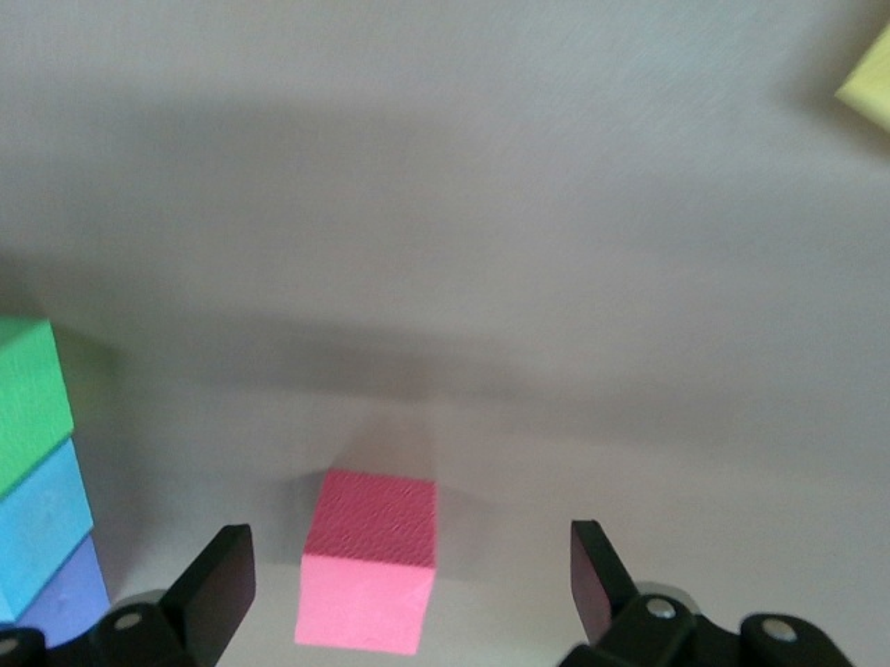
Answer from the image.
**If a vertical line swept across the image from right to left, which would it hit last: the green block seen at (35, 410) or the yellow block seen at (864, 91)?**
The green block.

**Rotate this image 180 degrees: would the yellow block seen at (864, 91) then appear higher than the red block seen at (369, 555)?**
No.

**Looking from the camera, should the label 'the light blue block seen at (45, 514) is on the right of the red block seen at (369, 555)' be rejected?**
Yes.

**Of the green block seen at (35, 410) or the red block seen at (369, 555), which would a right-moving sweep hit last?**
The red block.

